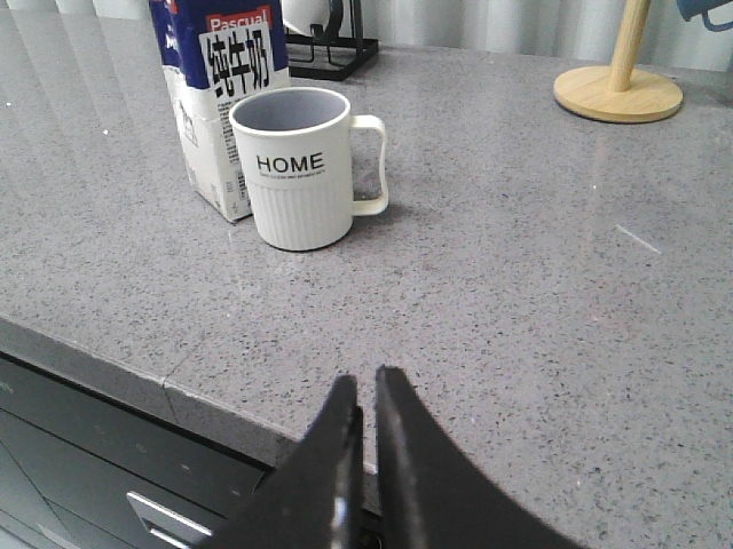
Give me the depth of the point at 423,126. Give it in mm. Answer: 568 millimeters, roughly.
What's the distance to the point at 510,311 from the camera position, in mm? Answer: The point at 510,311 sits about 342 millimeters away.
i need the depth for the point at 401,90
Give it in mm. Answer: Maybe 650 millimeters.
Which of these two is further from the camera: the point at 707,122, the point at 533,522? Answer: The point at 707,122, I'd say.
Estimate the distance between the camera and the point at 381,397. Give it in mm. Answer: Approximately 103 millimeters.
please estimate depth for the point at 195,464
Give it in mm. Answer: Around 408 millimeters.
